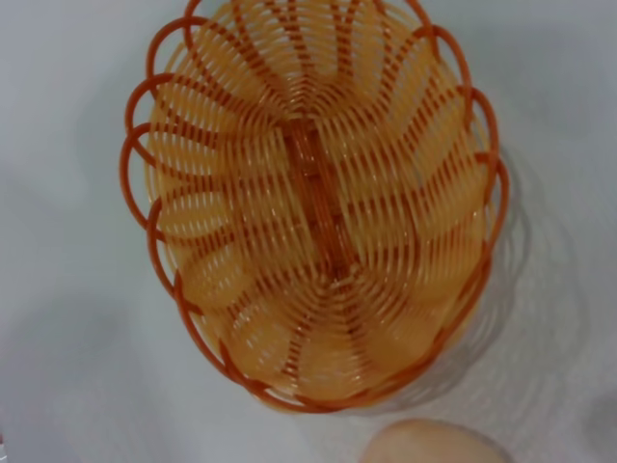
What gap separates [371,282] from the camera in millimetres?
232

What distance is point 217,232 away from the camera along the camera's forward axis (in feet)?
0.791

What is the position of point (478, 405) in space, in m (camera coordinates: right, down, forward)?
(0.064, 0.067, 0.228)

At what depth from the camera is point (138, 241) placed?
0.278 meters

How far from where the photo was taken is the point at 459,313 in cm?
19.2

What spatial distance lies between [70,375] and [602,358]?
22.1cm

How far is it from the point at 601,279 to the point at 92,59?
0.906 ft

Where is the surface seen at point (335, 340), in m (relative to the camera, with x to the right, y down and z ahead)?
(0.008, 0.041, 0.224)

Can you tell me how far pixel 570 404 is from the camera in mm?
223

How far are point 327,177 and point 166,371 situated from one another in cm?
10.9

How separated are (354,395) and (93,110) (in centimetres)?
21.0

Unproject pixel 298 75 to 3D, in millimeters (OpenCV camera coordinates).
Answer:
(-8, -73, 271)

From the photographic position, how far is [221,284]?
0.754 ft

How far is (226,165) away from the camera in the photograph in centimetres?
25.7

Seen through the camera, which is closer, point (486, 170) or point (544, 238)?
point (486, 170)

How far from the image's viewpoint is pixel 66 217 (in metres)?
0.289

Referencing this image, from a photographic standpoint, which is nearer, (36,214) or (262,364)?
(262,364)

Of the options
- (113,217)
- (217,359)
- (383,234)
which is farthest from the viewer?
(113,217)

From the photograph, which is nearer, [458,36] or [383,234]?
[383,234]

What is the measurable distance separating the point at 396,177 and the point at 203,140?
8.5cm

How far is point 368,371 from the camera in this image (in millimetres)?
206

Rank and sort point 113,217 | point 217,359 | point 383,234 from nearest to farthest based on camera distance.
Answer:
point 217,359, point 383,234, point 113,217

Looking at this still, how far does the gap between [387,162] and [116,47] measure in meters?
0.172
